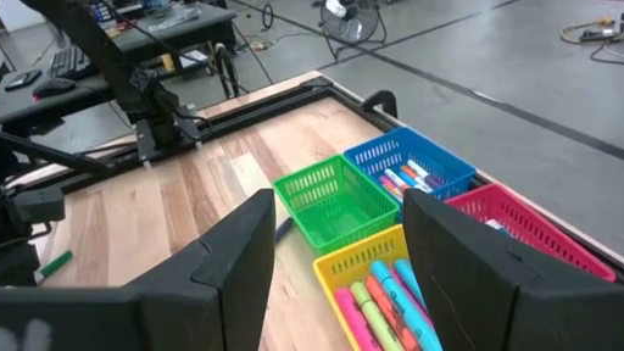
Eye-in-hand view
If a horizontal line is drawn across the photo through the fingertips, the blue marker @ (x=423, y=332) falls below it.
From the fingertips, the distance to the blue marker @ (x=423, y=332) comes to 30.5 centimetres.
